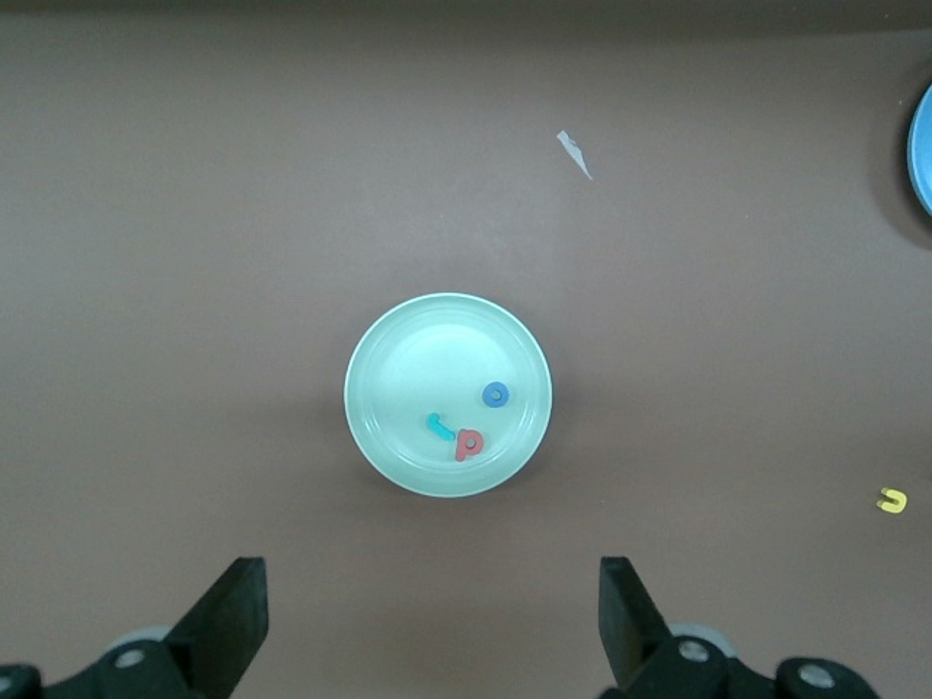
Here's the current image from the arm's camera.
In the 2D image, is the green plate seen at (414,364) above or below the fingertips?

Above.

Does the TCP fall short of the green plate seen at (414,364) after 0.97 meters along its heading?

No.

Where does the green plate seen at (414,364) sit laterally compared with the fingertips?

Left by 46 millimeters.

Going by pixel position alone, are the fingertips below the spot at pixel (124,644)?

No.

